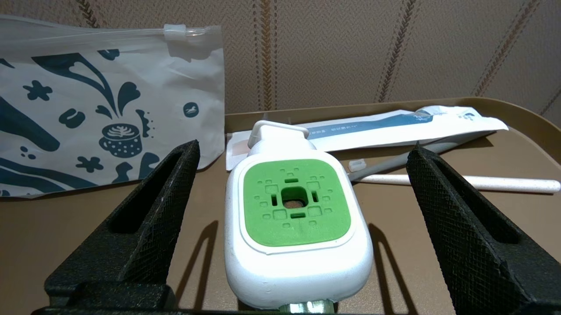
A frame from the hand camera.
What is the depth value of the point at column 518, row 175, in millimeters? 219 mm.
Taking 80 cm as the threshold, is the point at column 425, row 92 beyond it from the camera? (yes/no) No.
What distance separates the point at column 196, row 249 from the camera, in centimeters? 17.6 cm.
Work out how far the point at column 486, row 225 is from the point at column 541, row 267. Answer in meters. 0.018 m.
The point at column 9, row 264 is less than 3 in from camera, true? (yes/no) No.
